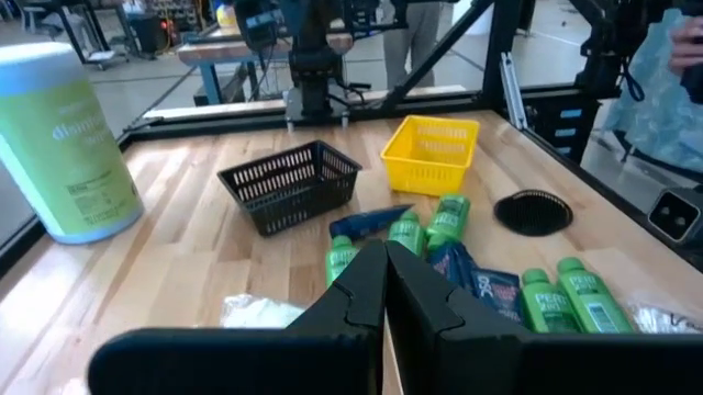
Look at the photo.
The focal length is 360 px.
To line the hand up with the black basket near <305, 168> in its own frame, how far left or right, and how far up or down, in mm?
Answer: left 82, then down 78
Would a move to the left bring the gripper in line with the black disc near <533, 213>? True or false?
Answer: false
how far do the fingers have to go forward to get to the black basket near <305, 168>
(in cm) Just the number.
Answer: 41.0
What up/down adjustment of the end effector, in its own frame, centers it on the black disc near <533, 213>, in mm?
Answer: down 106
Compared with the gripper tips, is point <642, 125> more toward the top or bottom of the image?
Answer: top
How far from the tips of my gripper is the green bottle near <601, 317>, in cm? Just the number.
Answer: 26.1
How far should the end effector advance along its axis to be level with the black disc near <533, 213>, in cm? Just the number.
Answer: 30.3
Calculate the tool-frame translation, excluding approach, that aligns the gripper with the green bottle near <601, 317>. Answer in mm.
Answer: right 185, then down 127
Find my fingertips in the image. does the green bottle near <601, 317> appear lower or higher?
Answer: lower
